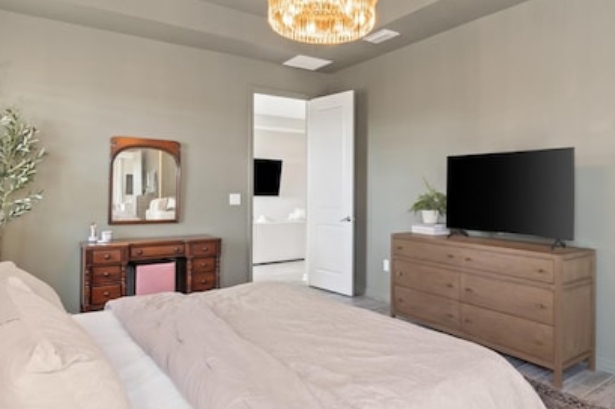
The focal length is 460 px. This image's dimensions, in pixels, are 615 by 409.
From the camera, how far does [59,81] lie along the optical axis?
4.41 metres

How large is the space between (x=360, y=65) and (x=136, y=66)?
2.43 m

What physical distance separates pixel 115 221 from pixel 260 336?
10.2 feet

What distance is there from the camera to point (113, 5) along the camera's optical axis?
4.09m

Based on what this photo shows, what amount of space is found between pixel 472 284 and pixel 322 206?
8.38 ft

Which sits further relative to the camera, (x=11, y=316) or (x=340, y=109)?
(x=340, y=109)

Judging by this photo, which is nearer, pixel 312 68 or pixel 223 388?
pixel 223 388

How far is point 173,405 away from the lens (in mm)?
1523

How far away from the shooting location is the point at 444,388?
148cm

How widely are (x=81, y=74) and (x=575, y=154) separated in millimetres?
4344

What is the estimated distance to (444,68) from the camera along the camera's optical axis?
4297 millimetres

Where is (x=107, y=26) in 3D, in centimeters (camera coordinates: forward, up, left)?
(445, 165, 181)

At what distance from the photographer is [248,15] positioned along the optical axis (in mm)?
4721

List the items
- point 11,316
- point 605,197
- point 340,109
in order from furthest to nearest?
point 340,109 → point 605,197 → point 11,316

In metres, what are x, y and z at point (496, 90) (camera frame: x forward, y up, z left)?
(3.78, 0.99, -1.66)

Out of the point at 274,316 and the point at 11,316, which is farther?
the point at 274,316

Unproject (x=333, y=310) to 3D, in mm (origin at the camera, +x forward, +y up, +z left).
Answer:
(2360, -545, -143)

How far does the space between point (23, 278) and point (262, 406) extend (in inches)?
53.0

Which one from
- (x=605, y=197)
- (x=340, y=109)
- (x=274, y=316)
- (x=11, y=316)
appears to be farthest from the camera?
(x=340, y=109)

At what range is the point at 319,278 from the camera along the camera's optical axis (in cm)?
571

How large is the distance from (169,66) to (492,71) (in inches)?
126

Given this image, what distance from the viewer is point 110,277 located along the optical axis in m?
4.24

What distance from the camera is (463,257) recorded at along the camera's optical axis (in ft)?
11.4
